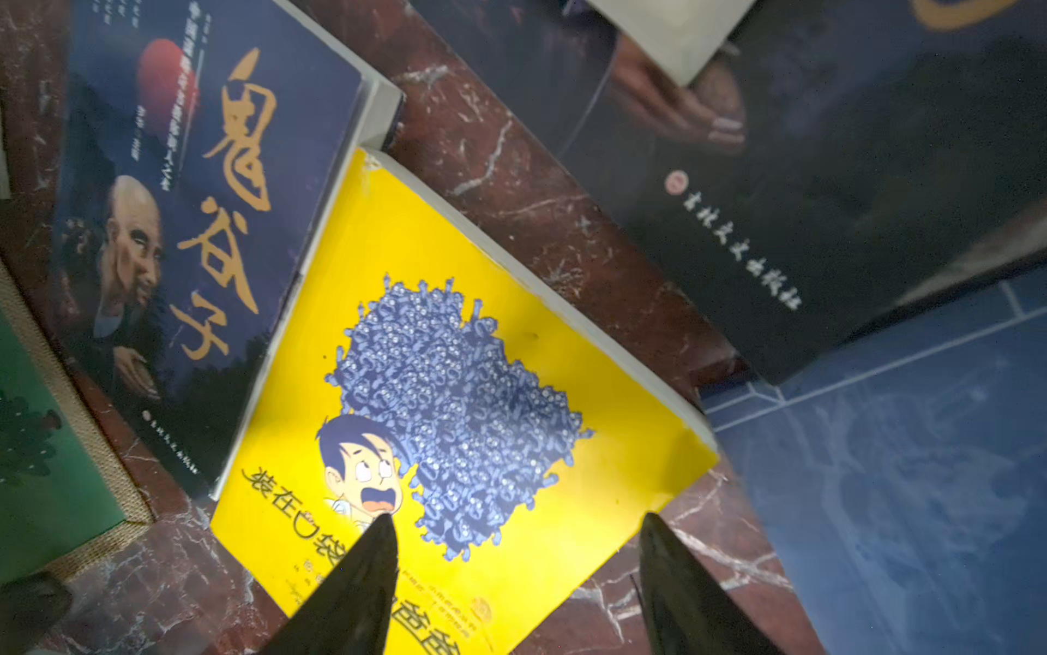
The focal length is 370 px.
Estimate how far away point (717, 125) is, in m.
0.09
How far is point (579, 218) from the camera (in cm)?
11.9
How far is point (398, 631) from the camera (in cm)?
16.3
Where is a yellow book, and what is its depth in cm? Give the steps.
Location: (452, 405)
Edge pixels: (281, 337), (579, 583)
Size in pixels = √((579 − 281)² + (583 − 337)²) = 386 px
Real size ≈ 14.4 cm
Depth = focal length × real size / size in pixels = 370 × 14.4 / 386 = 13.8 cm
